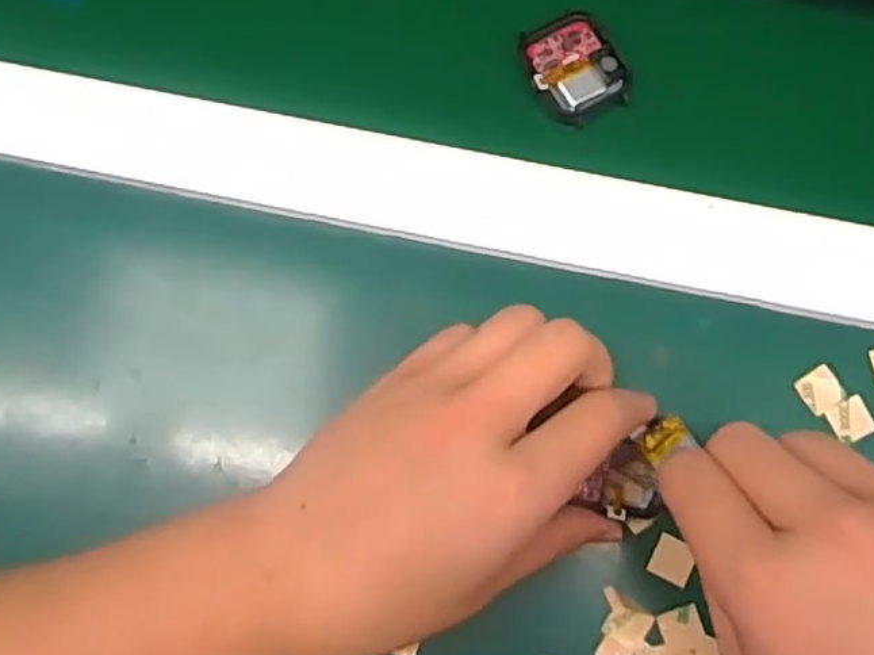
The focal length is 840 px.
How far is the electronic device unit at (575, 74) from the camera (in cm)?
34.8
